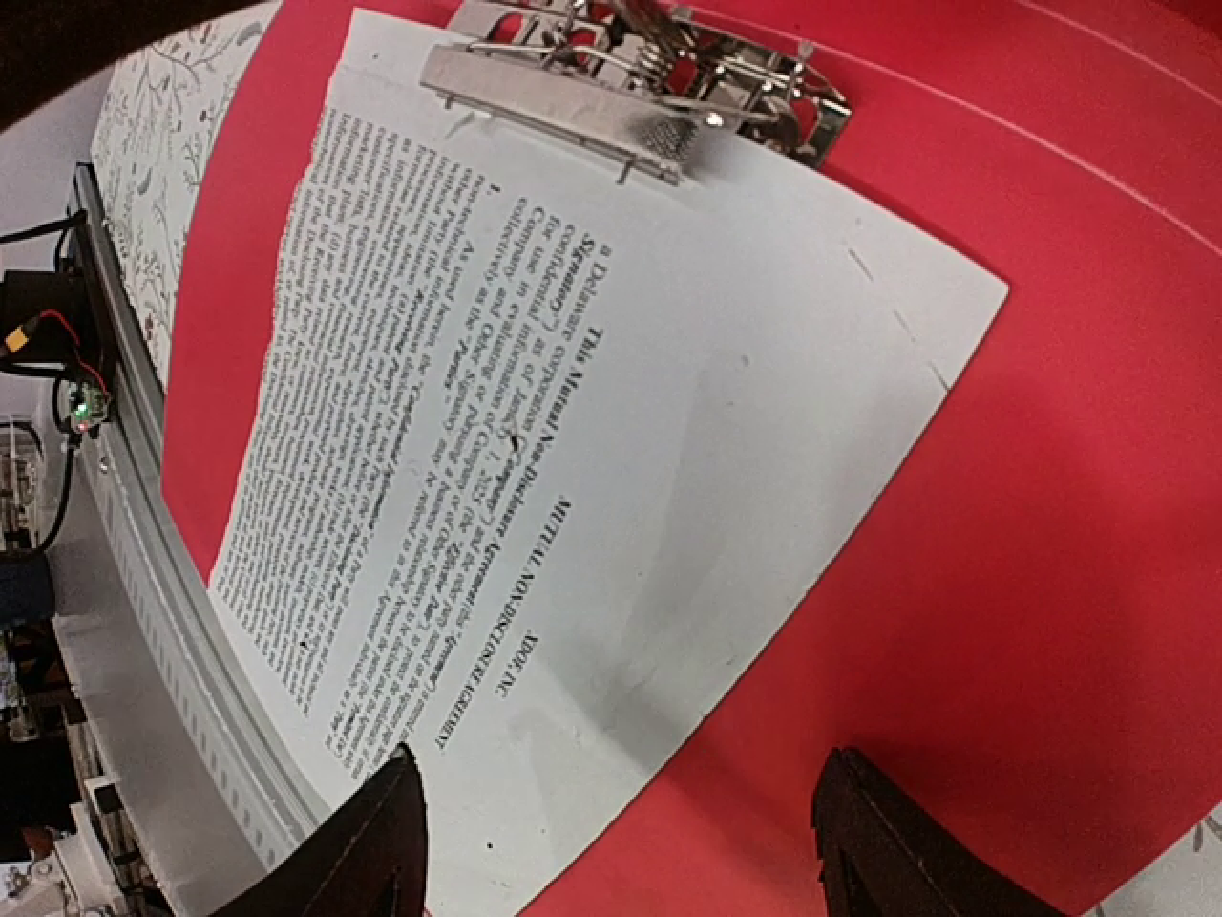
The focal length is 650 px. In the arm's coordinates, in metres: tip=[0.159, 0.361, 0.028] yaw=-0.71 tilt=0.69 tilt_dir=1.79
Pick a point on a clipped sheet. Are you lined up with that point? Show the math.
Clipped sheet: pixel (631, 478)
Where the gripper would land, going straight down: (679, 743)
Offset right in the image ≈ -0.008 m
Offset up in the image ≈ 0.048 m
Image right, in the arm's axes = (cos(yaw), sin(yaw)) = (cos(-0.71), sin(-0.71)) = (0.758, -0.652)
Image up, in the arm's axes = (-sin(yaw), cos(yaw)) = (0.652, 0.758)
Move = offset right × image right + offset up × image up = -0.008 × (0.758, -0.652) + 0.048 × (0.652, 0.758) = (0.025, 0.042) m
Target = tip + move = (0.159, 0.361) + (0.025, 0.042) = (0.184, 0.403) m
Length of the move = √(0.025² + 0.042²) = 0.049 m
Lined up (within 0.02 m)? 0.049 ≥ 0.02, so no
